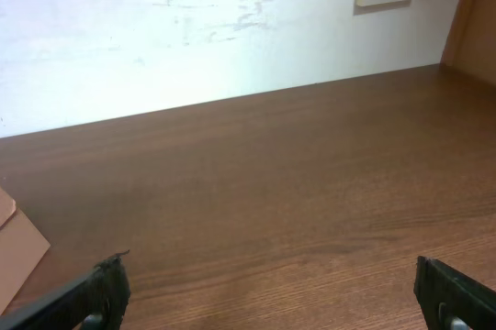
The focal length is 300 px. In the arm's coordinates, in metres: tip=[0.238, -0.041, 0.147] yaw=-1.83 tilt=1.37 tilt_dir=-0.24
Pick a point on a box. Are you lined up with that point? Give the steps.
Box: pixel (6, 247)
Spot straight below the gripper: below the image
Offset right in the image ≈ -0.258 m
Offset up in the image ≈ 0.117 m
Image right, in the arm's axes = (cos(yaw), sin(yaw)) = (cos(-1.83), sin(-1.83)) = (-0.256, -0.967)
Image up, in the arm's axes = (-sin(yaw), cos(yaw)) = (0.967, -0.256)
Move = offset right × image right + offset up × image up = -0.258 × (-0.256, -0.967) + 0.117 × (0.967, -0.256) = (0.179, 0.220) m
Goal = tip + move = (0.238, -0.041) + (0.179, 0.220) = (0.417, 0.179) m
Distance to move = √(0.179² + 0.220²) = 0.284 m
Lined up (within 0.02 m)? 0.284 ≥ 0.02, so no
